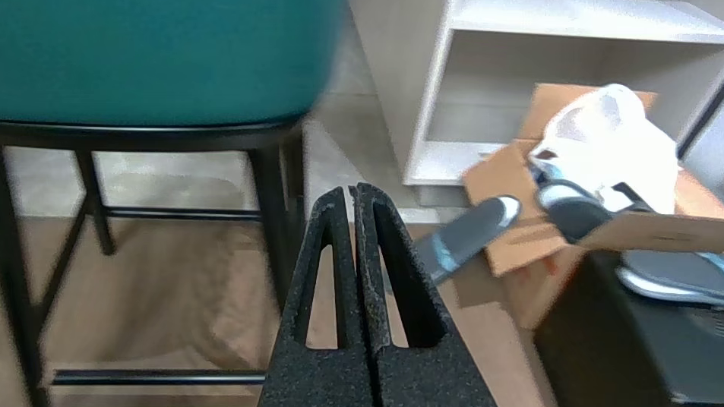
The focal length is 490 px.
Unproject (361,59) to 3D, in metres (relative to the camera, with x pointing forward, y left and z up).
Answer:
(1.759, 0.007, 0.508)

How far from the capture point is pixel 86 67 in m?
0.310

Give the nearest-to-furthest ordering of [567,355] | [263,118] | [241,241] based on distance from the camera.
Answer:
1. [263,118]
2. [567,355]
3. [241,241]

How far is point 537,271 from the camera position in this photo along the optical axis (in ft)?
2.926

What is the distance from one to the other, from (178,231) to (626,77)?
1103 millimetres

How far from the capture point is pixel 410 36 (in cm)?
104.7

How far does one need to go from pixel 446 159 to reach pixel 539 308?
0.380 meters

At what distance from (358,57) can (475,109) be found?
23.15 inches

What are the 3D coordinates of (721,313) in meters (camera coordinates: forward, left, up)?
(0.700, -0.481, -0.149)

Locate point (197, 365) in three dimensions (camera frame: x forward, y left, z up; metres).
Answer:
(0.795, 0.276, -0.273)

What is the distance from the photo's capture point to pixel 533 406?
0.830 metres

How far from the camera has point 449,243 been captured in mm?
922

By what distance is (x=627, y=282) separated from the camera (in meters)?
0.706

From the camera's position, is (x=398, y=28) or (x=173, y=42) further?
(x=398, y=28)

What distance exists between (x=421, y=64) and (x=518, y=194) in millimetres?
307

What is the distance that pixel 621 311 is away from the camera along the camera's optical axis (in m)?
0.697

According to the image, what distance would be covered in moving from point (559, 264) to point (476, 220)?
0.159m

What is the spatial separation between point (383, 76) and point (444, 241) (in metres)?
0.570

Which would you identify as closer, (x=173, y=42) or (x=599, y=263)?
(x=173, y=42)

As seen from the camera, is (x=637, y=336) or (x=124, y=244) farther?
(x=124, y=244)

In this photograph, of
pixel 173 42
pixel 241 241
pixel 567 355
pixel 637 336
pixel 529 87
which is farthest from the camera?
pixel 529 87

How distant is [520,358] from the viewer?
898mm

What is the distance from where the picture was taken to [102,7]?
0.925 ft
